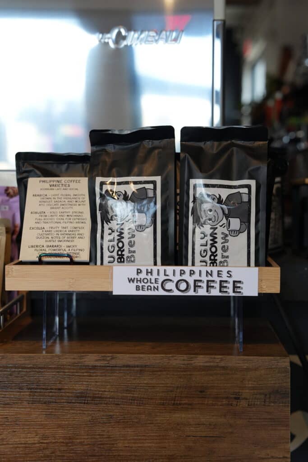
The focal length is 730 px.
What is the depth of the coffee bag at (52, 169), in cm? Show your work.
Edge pixels: (19, 152), (19, 245)
Actual span: about 16.2 cm
Span in the image = 245 - 152 = 93 px
Depth = focal length * actual span / span in the image = 730 * 16.2 / 93 = 127.2 cm
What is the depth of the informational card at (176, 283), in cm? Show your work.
Edge pixels: (112, 280), (258, 281)
Actual span: about 22.0 cm
Span in the image = sqrt((258 - 112)^2 + (281 - 280)^2) = 146 px
Depth = focal length * actual span / span in the image = 730 * 22.0 / 146 = 110.0 cm
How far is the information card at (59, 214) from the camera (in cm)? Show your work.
Edge pixels: (54, 177), (54, 261)
Actual span: about 13.5 cm
Span in the image = 261 - 177 = 84 px
Depth = focal length * actual span / span in the image = 730 * 13.5 / 84 = 117.3 cm
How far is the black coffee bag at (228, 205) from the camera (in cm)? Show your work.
Edge pixels: (223, 127), (222, 266)
Actual span: about 22.0 cm
Span in the image = sqrt((223 - 222)^2 + (266 - 127)^2) = 139 px
Depth = focal length * actual span / span in the image = 730 * 22.0 / 139 = 115.5 cm
